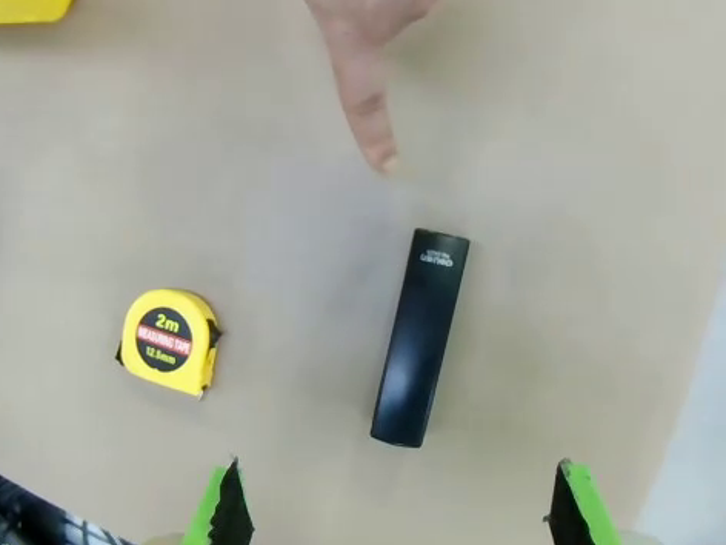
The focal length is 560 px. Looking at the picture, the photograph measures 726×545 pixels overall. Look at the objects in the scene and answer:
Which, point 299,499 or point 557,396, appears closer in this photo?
point 557,396

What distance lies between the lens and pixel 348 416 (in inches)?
12.97

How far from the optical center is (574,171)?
307 millimetres

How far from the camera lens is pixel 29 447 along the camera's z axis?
14.36 inches

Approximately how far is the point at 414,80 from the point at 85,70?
0.231 meters

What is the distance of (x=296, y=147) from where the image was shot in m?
0.328

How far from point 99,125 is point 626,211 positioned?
0.344 meters

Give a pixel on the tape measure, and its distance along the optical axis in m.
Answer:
(166, 341), 0.320 m

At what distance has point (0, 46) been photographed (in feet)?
1.174

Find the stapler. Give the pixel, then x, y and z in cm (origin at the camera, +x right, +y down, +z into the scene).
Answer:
[422, 336], at (3.0, 3.2, 27.9)

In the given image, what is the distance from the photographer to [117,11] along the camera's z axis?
34.1 cm

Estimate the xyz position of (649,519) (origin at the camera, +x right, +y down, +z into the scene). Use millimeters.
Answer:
(711, 610, 1167)

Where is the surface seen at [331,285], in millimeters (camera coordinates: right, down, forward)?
(-19, 8, 328)

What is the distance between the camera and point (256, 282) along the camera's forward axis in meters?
0.334

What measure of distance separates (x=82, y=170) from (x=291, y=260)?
16.5 centimetres

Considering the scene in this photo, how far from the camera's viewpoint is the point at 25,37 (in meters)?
0.354

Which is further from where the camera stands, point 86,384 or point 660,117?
point 86,384

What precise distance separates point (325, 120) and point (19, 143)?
0.236m
